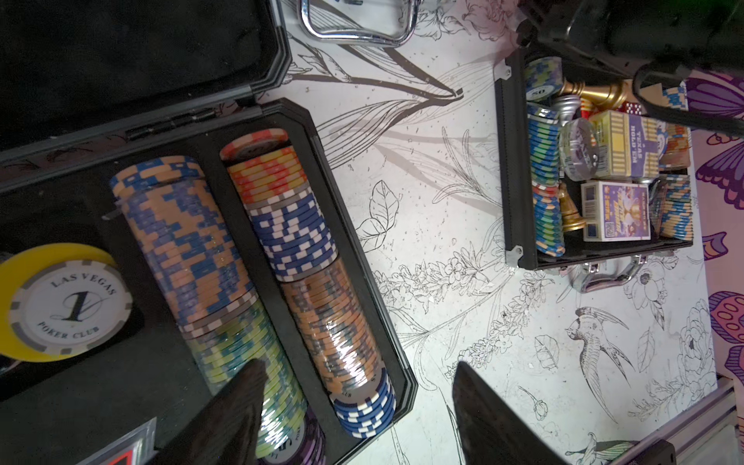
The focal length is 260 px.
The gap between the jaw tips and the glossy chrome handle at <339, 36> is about nine inches.
